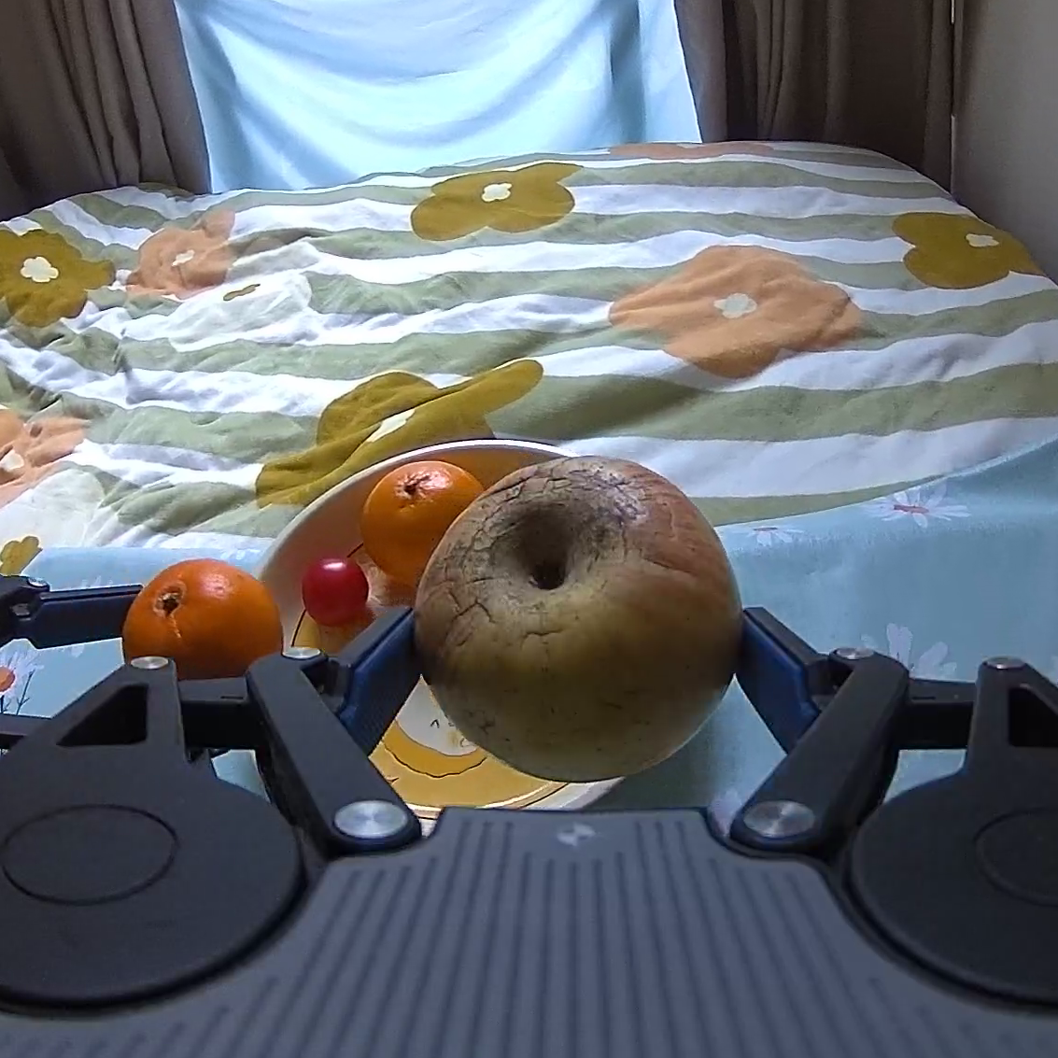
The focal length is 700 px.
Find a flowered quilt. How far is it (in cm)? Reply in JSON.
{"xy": [472, 327], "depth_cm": 81.7}
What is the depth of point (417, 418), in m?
0.671
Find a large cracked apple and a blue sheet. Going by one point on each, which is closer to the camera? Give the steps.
Large cracked apple: at (576, 619), depth ~ 11.2 cm
Blue sheet: at (425, 19), depth ~ 124.4 cm
Comparison: 11.2 < 124.4
Closer to the camera: large cracked apple
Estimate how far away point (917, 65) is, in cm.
110.3
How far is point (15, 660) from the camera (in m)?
0.301
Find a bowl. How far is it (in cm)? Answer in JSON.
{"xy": [284, 565], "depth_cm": 30.5}
